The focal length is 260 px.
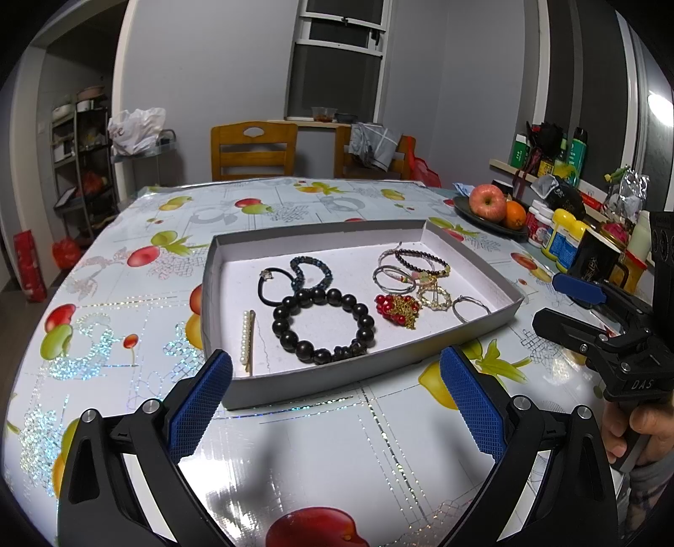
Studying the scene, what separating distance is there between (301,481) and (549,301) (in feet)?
1.288

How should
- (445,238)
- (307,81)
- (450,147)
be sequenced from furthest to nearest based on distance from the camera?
(450,147), (307,81), (445,238)

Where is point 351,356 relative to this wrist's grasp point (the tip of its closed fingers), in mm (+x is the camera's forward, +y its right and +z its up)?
(53, 10, -22)

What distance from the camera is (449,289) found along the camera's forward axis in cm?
28.6

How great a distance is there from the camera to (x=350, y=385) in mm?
176

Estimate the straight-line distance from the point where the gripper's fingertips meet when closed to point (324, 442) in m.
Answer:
0.068

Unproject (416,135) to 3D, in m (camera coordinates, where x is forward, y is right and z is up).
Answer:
(1.349, 0.479, 0.867)

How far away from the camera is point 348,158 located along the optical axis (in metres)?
1.202

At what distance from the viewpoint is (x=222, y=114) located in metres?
1.008

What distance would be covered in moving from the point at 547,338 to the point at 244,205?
0.484 meters

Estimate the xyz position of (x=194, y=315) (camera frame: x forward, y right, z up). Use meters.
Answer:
(0.213, -0.132, -0.035)

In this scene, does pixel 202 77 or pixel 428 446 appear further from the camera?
pixel 202 77

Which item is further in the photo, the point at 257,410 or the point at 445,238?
the point at 445,238

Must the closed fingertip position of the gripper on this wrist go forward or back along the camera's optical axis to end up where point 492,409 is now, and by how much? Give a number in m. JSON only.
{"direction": "back", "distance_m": 0.069}

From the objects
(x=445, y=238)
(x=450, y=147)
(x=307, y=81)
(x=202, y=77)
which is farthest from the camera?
(x=450, y=147)

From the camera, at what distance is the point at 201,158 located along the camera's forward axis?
43.57 inches

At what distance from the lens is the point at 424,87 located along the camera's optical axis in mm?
1172

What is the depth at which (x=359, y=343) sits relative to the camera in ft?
0.625

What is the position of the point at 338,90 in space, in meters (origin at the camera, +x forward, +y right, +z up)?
(1.176, 0.008, 1.055)

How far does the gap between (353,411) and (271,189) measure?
0.508 m

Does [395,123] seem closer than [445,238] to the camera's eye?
No

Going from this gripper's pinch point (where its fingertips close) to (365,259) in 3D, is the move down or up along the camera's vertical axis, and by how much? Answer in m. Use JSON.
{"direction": "up", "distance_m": 0.058}

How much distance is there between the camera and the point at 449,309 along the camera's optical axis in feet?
0.842

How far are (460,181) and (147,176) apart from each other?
1.701m

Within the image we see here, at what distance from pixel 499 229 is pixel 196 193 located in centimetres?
66.7

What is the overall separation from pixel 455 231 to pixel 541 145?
2.702 feet

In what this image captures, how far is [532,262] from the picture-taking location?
398 mm
